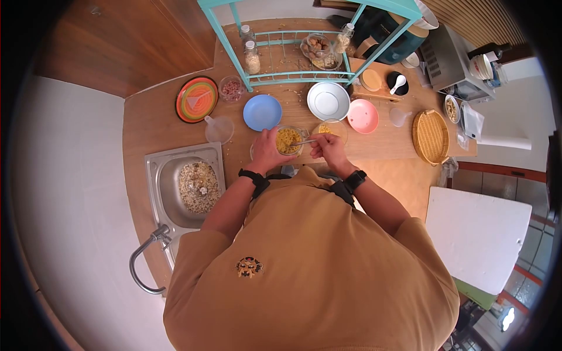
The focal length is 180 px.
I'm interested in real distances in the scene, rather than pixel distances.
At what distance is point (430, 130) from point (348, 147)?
528mm

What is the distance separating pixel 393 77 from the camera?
0.616 metres

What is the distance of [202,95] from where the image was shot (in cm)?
63.4

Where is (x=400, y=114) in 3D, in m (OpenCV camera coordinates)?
(0.533, -0.292, 0.688)

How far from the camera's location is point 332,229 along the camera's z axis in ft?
0.915

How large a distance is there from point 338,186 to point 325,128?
30.1cm

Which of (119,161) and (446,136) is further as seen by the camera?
(446,136)

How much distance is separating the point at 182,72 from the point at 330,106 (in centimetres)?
66.4

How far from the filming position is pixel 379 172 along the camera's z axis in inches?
63.85

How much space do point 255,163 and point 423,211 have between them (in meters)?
2.259

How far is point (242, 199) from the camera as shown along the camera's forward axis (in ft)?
1.502

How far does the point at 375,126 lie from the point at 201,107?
2.392 ft

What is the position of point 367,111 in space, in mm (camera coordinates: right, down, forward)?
(343, -277, 679)

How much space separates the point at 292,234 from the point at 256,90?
594 millimetres

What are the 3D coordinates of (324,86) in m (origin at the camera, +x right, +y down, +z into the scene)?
(0.142, -0.340, 0.612)

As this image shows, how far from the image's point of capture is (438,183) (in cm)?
178.1

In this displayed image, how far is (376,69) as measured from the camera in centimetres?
62.7

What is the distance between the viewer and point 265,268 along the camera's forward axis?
20.7 centimetres

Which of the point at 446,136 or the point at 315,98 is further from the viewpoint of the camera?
the point at 446,136

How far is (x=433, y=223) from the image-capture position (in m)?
1.653
